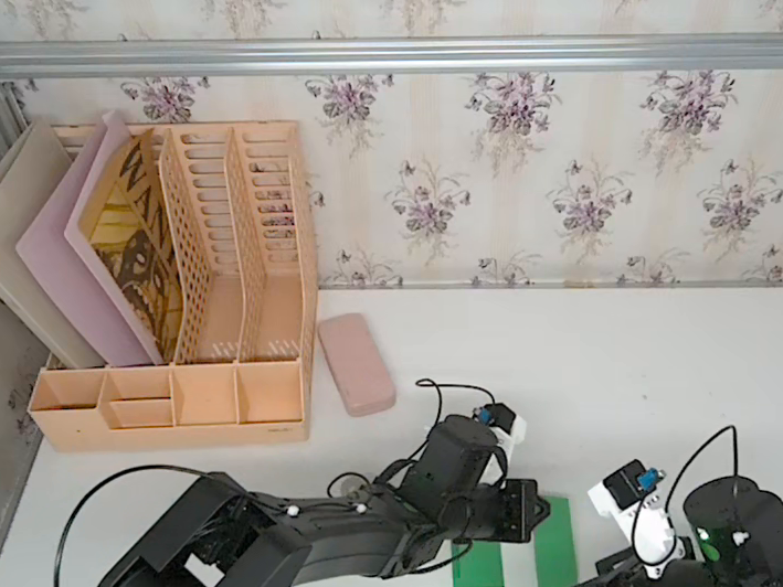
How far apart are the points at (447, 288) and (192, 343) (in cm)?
38.9
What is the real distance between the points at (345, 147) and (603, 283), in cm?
45.4
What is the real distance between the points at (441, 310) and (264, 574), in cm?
75.1
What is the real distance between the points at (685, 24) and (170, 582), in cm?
85.8
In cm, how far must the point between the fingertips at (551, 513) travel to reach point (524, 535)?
11.2
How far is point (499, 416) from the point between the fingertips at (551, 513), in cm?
13.8
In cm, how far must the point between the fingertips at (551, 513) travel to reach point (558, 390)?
22.4
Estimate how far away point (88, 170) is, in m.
0.93
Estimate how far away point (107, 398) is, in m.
1.00
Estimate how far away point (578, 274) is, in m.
1.26
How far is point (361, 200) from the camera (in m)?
1.16
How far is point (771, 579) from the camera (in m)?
0.57
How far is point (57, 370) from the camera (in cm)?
103.9
